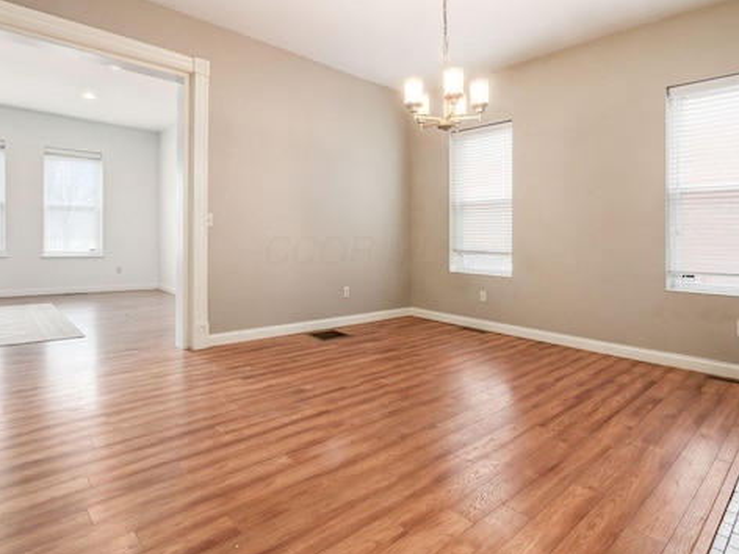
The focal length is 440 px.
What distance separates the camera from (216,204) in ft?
13.3

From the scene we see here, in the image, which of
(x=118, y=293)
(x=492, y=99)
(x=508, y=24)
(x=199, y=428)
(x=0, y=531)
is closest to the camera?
(x=0, y=531)

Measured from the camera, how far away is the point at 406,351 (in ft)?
13.4

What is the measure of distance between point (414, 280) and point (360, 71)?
8.87 ft

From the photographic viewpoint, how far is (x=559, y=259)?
4.35 metres

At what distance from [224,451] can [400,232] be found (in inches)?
157

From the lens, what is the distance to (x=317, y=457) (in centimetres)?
212

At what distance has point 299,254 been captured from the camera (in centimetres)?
475

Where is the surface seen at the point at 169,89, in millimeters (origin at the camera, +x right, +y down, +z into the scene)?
(-2721, -2560, 5771)

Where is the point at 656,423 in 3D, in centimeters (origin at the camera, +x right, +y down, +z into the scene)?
(163, 82, 258)

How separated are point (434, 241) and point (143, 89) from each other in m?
4.48

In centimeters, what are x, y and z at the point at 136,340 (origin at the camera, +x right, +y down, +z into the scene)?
(-230, 61, 435)

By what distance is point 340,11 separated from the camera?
11.9 ft

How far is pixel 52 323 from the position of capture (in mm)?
5042

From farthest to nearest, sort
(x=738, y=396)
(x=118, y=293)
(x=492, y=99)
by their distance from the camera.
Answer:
(x=118, y=293) > (x=492, y=99) > (x=738, y=396)

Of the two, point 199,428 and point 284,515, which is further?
point 199,428

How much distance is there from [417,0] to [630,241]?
2741 mm

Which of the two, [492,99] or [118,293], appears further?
[118,293]

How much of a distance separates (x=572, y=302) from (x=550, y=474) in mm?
2640

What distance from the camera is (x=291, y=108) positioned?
4529 millimetres

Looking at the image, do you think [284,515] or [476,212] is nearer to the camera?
[284,515]

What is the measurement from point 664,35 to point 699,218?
5.12 ft

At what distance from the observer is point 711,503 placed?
6.00 ft
